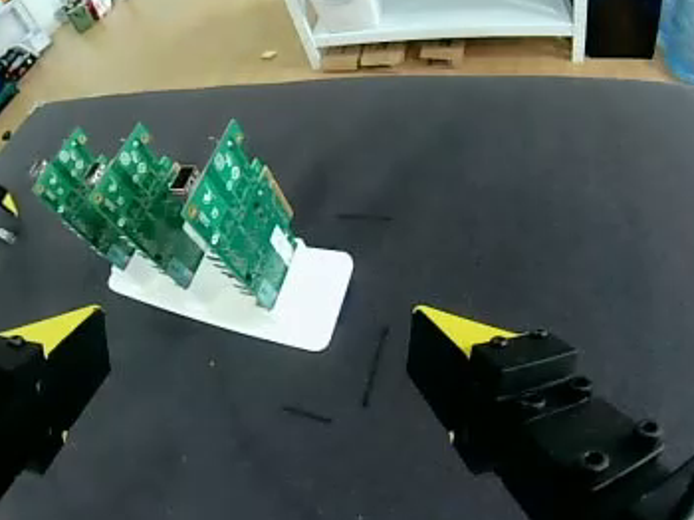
Which of the white holder at x=310, y=302 or the surface at x=437, y=18 is the shorter distance from the camera?
the white holder at x=310, y=302

Which of the surface at x=472, y=332 or the surface at x=56, y=46 is the shorter distance from the camera?
the surface at x=472, y=332

Which of the surface at x=187, y=60 or the surface at x=502, y=14 is the shorter distance from the camera?
the surface at x=502, y=14

Which of the surface at x=530, y=360 or the surface at x=288, y=409 is the shorter distance from the camera?
the surface at x=530, y=360

How far does the white holder at x=310, y=302 sit from the surface at x=288, y=409?
8 cm

